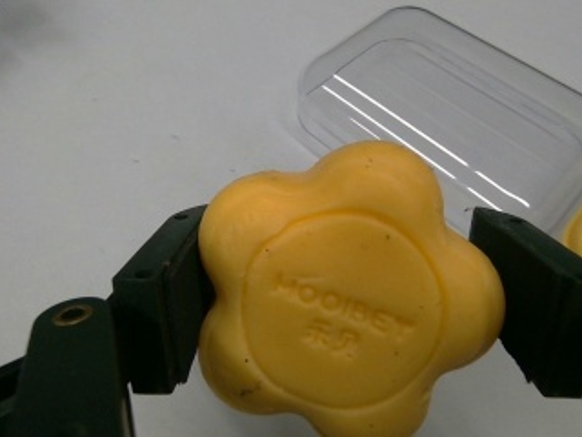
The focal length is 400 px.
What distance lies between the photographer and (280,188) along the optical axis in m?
0.075

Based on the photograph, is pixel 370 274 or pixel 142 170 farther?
pixel 142 170

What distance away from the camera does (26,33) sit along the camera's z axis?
0.793 ft

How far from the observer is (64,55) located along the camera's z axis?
0.759ft

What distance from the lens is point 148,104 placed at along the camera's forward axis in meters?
0.210

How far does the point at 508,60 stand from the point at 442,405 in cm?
19.0

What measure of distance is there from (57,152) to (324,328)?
0.594 feet

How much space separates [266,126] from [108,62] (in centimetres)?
10.3

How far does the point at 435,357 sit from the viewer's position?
2.77 inches

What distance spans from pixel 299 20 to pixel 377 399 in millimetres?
229

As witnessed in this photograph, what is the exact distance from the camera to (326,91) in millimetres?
211

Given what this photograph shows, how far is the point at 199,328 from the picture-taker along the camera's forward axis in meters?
0.080

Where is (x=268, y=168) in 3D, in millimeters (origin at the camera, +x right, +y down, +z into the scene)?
(-10, -24, 187)

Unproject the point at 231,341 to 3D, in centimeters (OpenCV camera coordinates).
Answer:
(-1.1, 2.3, 7.5)

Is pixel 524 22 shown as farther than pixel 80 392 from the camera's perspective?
Yes

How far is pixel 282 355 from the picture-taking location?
7.4 cm

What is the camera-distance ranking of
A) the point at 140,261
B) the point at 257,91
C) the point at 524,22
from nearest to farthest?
1. the point at 140,261
2. the point at 257,91
3. the point at 524,22
